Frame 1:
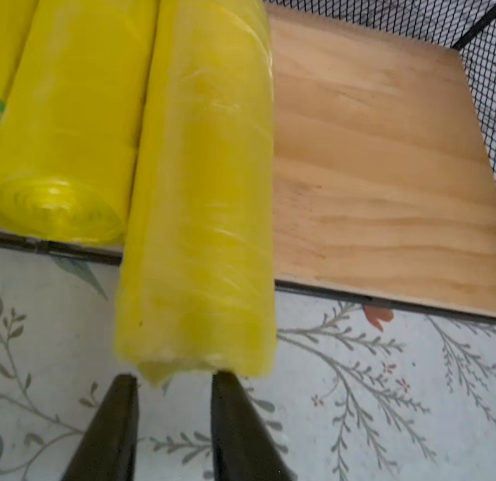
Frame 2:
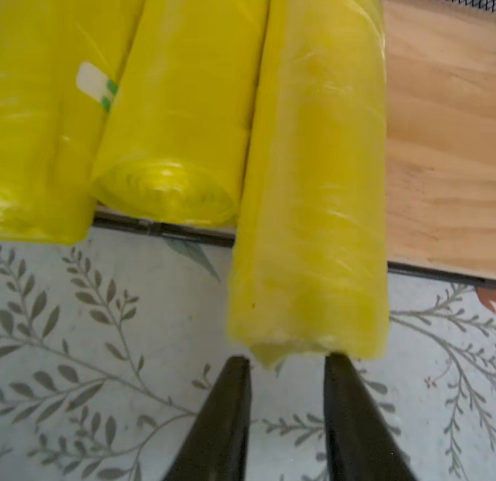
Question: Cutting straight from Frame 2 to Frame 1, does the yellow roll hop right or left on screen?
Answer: left

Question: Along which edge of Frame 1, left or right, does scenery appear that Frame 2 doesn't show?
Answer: right

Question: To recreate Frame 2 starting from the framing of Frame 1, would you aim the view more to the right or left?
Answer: left

